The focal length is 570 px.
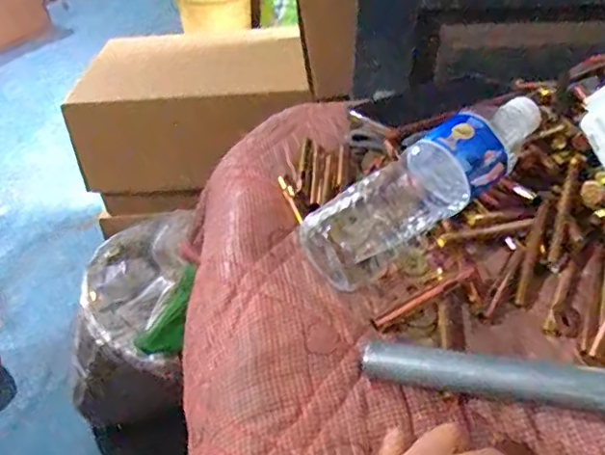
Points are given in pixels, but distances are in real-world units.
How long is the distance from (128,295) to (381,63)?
492 mm

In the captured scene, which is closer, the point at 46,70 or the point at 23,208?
the point at 23,208

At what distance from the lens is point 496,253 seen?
0.45 m

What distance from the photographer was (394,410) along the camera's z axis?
1.125 feet

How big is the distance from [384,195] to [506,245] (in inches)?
4.16

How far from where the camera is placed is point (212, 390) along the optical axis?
15.04 inches

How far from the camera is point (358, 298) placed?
40.9cm

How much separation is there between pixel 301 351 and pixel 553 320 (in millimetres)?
181

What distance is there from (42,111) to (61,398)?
91.8 cm

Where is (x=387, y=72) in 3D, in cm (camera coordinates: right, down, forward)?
(11.0, -19.9, 73.3)

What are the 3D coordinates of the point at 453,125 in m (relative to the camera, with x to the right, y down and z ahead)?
(0.115, -0.078, 0.435)

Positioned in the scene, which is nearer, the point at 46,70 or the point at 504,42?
the point at 504,42

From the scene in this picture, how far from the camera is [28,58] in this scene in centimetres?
169.7

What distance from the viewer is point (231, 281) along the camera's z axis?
1.398 ft

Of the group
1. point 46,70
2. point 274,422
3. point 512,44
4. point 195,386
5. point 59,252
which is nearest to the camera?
point 274,422

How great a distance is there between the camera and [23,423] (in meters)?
0.88

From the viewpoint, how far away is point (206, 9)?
1.64 meters

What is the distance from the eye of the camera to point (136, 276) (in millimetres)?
871

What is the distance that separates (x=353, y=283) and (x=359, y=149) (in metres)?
0.17

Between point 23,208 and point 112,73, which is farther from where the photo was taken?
point 23,208

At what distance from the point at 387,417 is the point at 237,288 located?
145 millimetres

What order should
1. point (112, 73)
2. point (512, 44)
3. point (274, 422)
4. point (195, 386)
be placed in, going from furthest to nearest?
point (112, 73), point (512, 44), point (195, 386), point (274, 422)

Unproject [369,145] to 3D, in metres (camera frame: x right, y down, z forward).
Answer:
(0.063, -0.078, 0.537)
